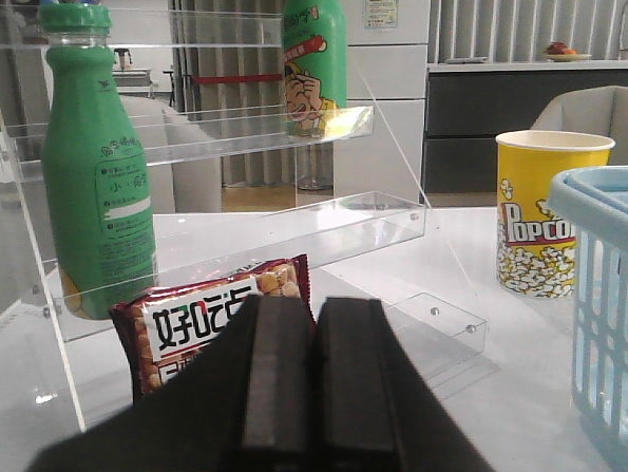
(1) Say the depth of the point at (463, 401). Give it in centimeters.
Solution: 43.1 centimeters.
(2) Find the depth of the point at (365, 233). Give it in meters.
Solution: It's roughly 0.476 meters from the lens.
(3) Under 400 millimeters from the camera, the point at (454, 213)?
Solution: Nope.
